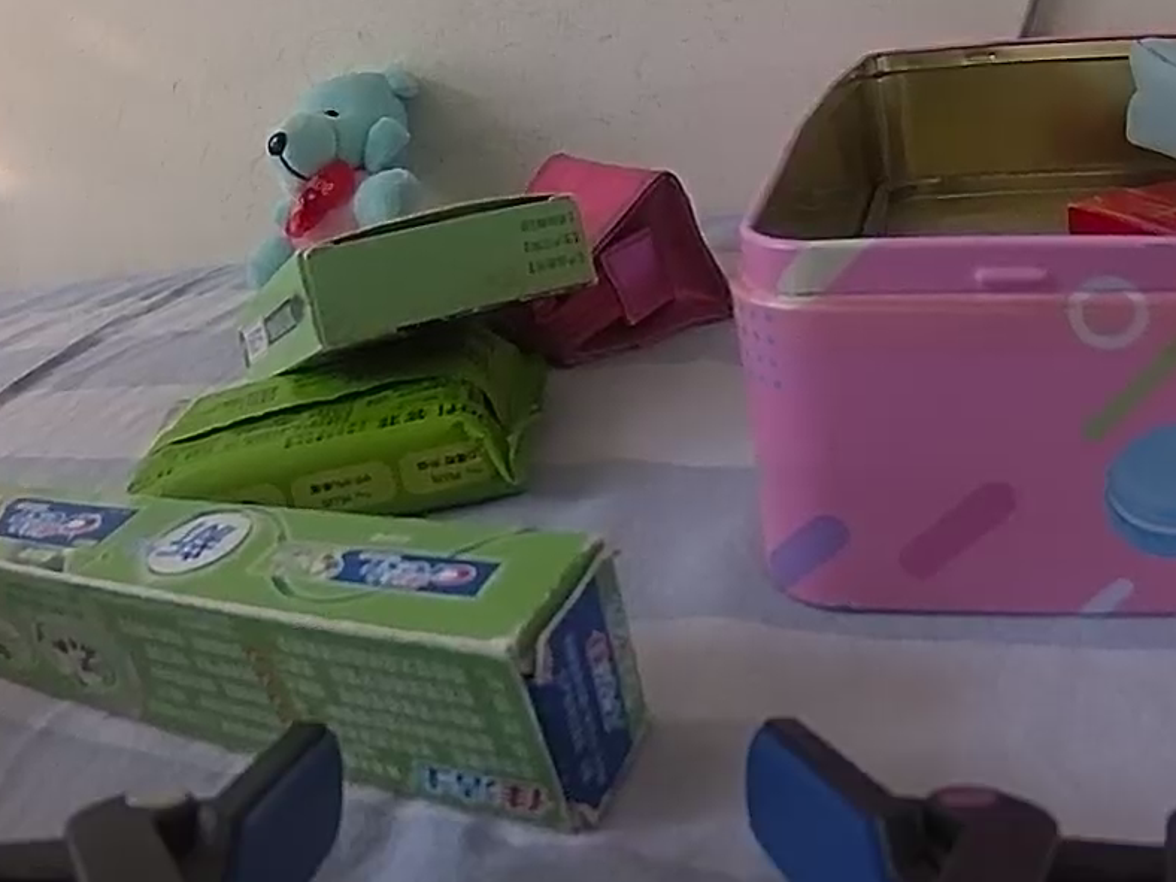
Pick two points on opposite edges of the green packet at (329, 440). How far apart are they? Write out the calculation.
Real span ~ 11.6 cm
Endpoints: (129, 483), (543, 396)
Span in pixels = sqrt((543 - 129)**2 + (483 - 396)**2) = 423 px
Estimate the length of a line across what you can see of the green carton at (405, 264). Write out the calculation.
Real span ~ 2.7 cm
Endpoints: (393, 223), (422, 323)
Span in pixels = sqrt((422 - 393)**2 + (323 - 223)**2) = 104 px
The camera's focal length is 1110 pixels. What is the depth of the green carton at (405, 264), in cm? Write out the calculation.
Distance from the camera = focal length * real span / span in pixels = 1110 * 2.7 / 104 = 28.8 cm
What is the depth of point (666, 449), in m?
0.28
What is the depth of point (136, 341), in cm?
49.0
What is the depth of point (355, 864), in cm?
17.4
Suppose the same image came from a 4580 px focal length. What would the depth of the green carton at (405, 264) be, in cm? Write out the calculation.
Distance from the camera = focal length * real span / span in pixels = 4580 * 2.7 / 104 = 118.9 cm
